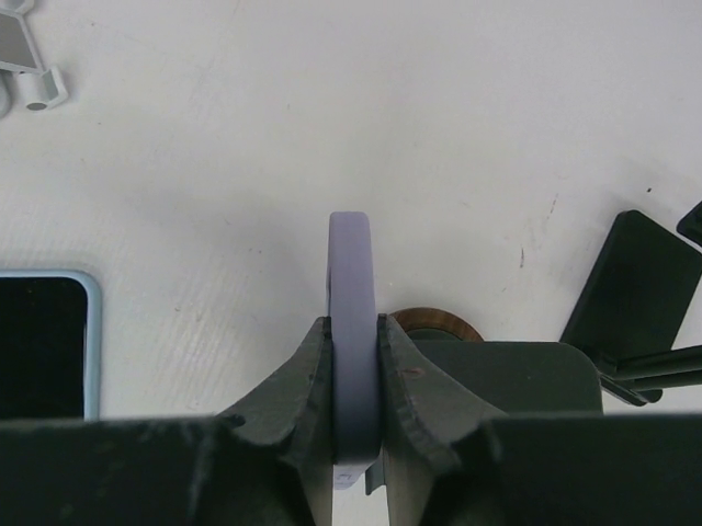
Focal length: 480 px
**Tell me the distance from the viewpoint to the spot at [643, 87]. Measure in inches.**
13

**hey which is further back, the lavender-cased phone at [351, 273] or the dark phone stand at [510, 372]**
dark phone stand

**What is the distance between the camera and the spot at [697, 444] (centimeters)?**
3

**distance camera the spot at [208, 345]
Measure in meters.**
0.26

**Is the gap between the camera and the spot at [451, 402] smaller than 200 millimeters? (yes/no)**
Yes

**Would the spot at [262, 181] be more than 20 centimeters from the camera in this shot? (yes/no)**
Yes

